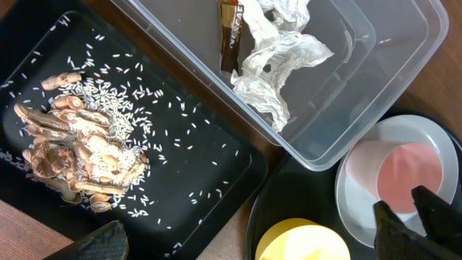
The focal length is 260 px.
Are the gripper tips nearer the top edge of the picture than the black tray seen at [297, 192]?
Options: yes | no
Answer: no
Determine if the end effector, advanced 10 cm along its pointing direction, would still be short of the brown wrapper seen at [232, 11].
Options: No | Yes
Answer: Yes
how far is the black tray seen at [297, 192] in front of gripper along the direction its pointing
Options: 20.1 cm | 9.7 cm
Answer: 20.1 cm
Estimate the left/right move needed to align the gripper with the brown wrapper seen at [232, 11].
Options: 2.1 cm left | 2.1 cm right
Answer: 2.1 cm left
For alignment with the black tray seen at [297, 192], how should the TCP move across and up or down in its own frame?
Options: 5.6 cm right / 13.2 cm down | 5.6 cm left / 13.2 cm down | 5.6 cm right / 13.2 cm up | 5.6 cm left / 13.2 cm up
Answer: 5.6 cm right / 13.2 cm down
